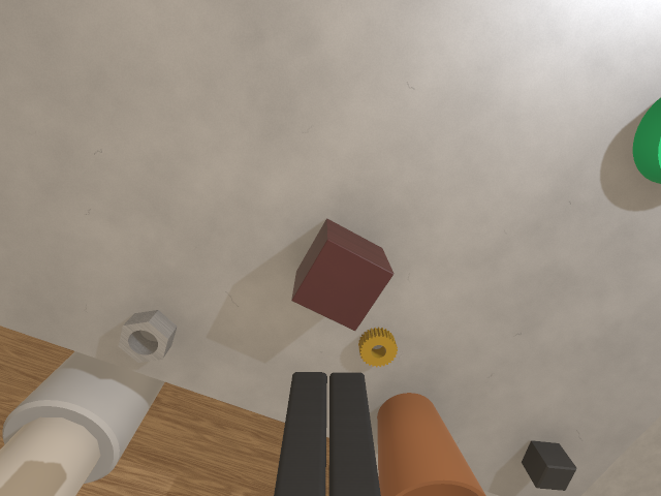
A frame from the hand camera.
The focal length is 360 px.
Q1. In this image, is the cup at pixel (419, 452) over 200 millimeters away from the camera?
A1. yep

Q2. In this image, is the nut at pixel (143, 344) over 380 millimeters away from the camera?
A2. nope

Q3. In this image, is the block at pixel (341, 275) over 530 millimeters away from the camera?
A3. nope

